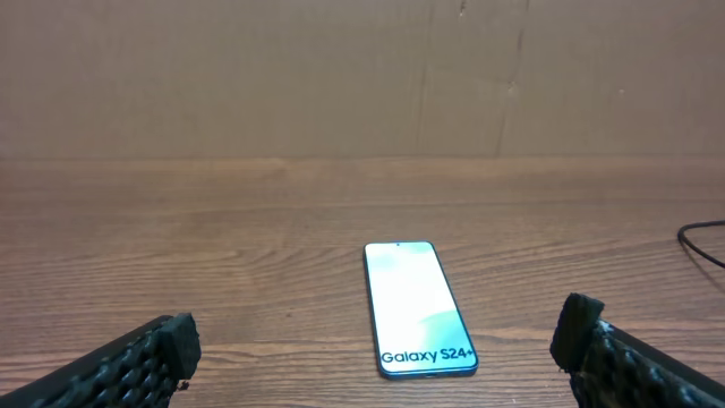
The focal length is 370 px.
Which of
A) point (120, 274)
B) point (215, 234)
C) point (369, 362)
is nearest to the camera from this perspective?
point (369, 362)

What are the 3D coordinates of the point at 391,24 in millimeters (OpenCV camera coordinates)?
(40, -259, 527)

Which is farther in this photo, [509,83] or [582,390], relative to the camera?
[509,83]

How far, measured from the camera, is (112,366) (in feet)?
0.220

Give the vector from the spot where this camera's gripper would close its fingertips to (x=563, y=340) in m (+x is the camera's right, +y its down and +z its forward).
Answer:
(0.052, 0.001, -0.002)

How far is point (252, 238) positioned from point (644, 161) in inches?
26.33

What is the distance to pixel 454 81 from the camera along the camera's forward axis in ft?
1.885

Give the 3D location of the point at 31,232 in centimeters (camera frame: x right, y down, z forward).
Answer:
(-37.8, 3.2, 41.4)

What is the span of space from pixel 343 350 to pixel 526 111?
0.508 m

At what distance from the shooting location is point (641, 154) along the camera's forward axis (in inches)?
26.28

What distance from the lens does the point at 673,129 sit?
0.656m

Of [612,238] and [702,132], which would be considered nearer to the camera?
[612,238]

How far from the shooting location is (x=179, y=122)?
55.7 cm

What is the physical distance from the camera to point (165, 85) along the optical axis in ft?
1.738

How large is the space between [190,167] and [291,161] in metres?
0.155

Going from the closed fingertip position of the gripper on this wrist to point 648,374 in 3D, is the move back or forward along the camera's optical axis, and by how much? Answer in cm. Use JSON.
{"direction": "back", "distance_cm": 2.8}

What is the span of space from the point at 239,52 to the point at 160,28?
0.106 m

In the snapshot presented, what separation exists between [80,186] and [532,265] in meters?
0.592

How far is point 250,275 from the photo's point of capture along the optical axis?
36.2 centimetres

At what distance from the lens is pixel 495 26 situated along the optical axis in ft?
1.781

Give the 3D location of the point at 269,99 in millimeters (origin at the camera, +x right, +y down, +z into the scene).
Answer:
(-144, -160, 556)

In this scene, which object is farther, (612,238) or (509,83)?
(509,83)

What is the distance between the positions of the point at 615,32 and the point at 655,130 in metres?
0.210

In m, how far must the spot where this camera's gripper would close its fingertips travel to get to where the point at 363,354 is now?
0.210

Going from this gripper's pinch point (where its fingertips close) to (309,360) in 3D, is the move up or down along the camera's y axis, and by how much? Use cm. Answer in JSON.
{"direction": "down", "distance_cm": 8.6}

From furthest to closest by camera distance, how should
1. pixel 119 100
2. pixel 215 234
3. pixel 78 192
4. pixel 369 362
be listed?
pixel 119 100 → pixel 78 192 → pixel 215 234 → pixel 369 362

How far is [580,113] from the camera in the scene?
24.54 inches
